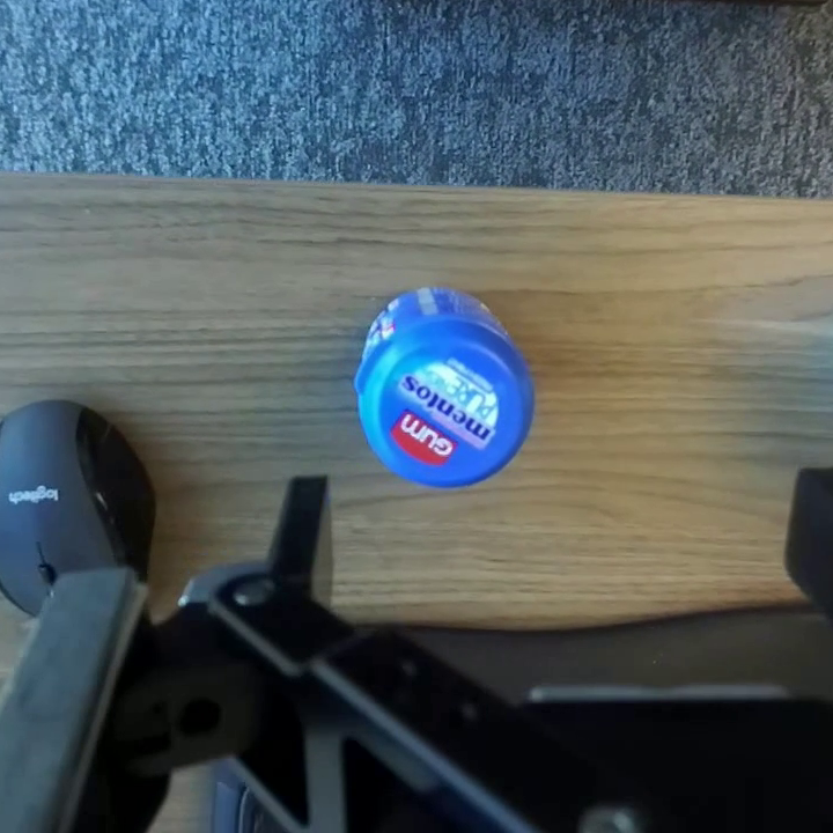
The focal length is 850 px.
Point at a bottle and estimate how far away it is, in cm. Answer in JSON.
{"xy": [444, 391], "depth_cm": 25.7}
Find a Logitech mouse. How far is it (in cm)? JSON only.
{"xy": [65, 478], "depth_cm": 33.7}
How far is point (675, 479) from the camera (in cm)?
37.2
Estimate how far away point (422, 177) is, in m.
1.05
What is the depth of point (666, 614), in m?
0.39
